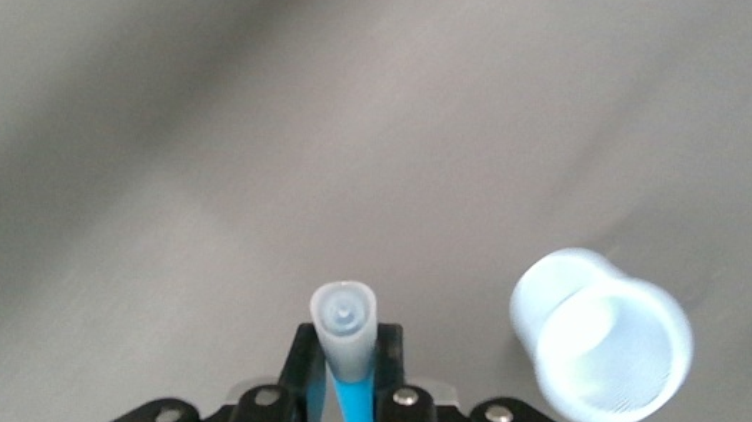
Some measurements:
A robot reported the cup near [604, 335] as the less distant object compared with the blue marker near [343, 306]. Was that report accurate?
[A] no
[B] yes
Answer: A
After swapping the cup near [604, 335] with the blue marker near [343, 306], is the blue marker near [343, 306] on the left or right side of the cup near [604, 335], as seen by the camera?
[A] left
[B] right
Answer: B
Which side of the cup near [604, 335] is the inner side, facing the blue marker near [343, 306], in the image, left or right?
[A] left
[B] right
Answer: A
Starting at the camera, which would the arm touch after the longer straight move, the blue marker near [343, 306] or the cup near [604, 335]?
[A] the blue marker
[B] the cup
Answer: B
